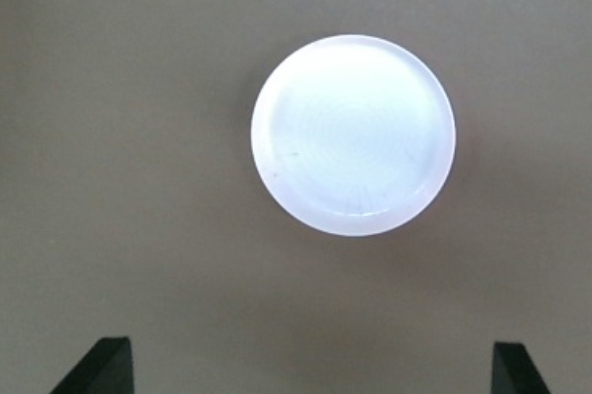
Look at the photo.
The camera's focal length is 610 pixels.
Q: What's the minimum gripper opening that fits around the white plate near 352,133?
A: I'd put it at 18.4cm.
